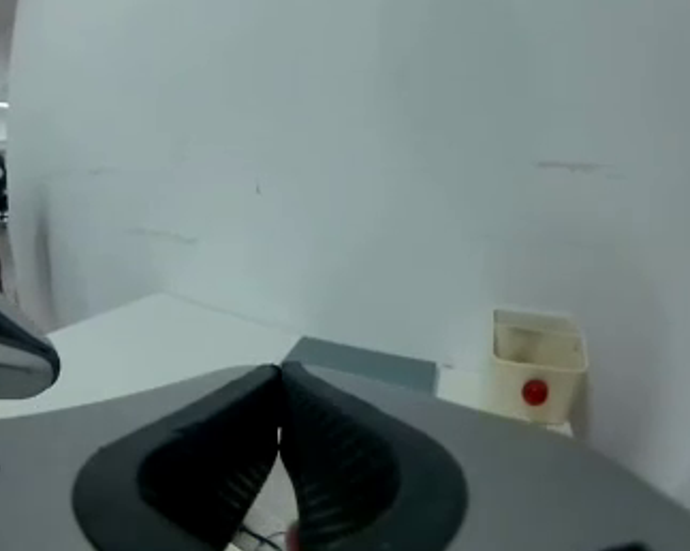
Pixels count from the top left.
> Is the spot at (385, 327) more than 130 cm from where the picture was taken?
no
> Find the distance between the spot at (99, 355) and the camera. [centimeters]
The depth is 45.7 cm.
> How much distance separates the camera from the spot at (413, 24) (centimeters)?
Depth: 40.3 cm.
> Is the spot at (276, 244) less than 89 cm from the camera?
yes
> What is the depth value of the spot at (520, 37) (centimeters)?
Its depth is about 36.7 cm.
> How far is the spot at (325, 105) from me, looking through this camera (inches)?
19.1 in from the camera.
